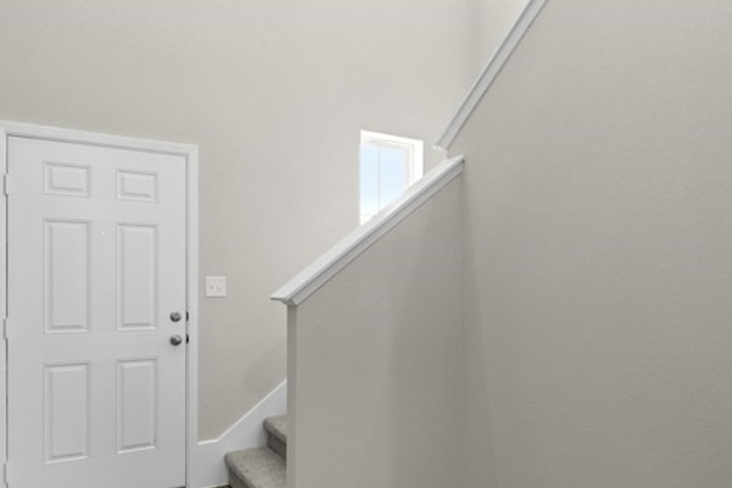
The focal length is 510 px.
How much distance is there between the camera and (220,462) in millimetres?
2941

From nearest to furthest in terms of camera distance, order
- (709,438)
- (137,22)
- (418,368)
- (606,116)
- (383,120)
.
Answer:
1. (709,438)
2. (606,116)
3. (418,368)
4. (137,22)
5. (383,120)

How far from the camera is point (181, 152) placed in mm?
2978

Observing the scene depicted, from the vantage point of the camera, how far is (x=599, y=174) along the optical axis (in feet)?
6.45

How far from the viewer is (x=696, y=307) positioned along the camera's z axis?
1657 millimetres

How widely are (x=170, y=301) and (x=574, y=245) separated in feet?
7.08

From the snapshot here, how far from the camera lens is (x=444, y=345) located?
2.50m

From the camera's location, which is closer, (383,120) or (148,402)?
(148,402)

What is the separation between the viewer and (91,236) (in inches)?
107

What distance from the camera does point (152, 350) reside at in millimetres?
2835

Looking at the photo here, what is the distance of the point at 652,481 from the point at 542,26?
5.84 ft

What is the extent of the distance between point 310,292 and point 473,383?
3.13ft

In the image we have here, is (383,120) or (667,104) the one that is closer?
(667,104)

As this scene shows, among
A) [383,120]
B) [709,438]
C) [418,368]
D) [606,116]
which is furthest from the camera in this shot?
[383,120]

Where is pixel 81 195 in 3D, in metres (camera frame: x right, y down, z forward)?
(-1.54, -0.26, 2.70)

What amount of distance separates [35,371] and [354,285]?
175cm

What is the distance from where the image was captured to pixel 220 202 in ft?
10.1

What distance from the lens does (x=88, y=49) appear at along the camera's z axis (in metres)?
2.78

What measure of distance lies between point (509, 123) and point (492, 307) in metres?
0.84

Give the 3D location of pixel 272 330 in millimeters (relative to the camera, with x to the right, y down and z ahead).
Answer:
(-606, 560, 3231)

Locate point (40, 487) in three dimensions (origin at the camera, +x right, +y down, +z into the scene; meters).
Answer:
(-1.69, 1.26, 2.50)

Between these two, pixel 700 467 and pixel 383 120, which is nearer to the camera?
pixel 700 467

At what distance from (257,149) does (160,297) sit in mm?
1097
